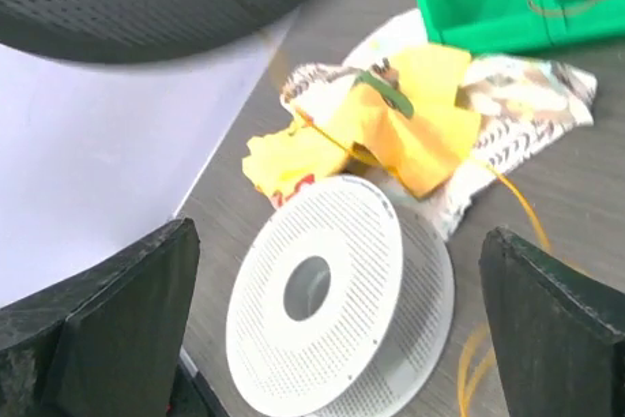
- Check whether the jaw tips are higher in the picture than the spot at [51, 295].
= yes
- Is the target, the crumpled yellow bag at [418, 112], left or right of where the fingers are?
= right
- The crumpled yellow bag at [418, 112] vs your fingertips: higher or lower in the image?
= higher
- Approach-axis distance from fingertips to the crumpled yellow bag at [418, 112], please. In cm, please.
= 30.0
